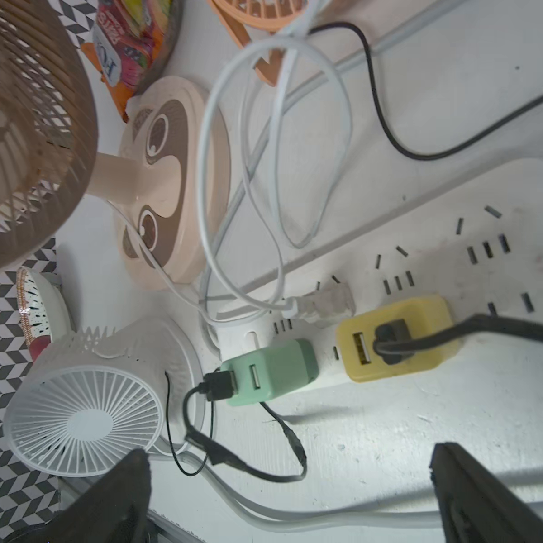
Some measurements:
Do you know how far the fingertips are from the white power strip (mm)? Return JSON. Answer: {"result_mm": 140}
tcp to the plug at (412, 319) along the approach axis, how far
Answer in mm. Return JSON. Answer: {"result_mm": 52}
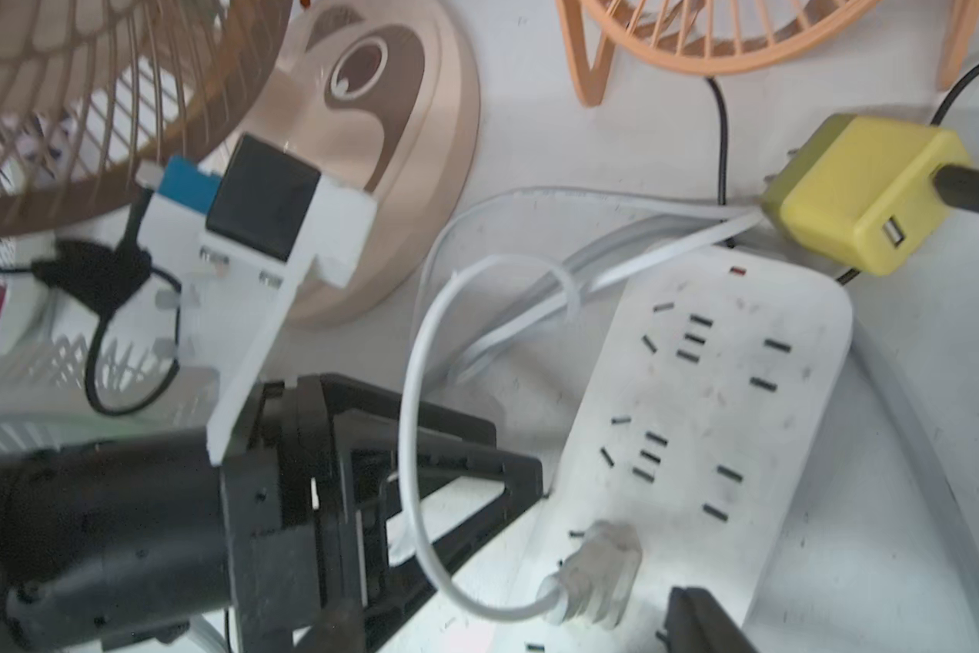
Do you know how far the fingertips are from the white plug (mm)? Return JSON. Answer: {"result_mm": 91}
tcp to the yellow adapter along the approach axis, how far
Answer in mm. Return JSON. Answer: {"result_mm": 98}
